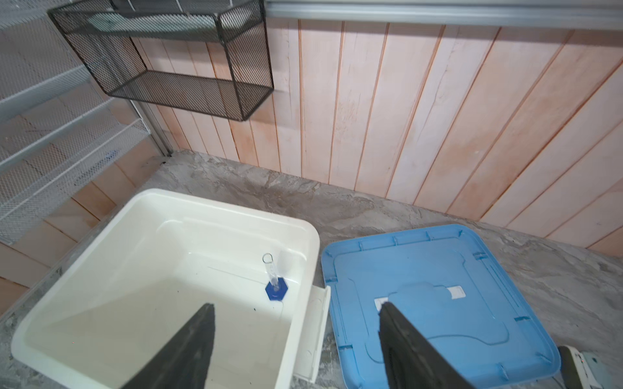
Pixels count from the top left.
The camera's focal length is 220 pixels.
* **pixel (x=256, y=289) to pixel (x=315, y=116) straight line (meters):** 0.358
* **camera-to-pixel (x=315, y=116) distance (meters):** 0.474
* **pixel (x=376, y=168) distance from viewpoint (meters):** 0.502
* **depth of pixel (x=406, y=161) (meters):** 0.463
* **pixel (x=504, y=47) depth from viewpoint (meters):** 0.297
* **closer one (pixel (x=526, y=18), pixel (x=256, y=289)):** pixel (x=526, y=18)
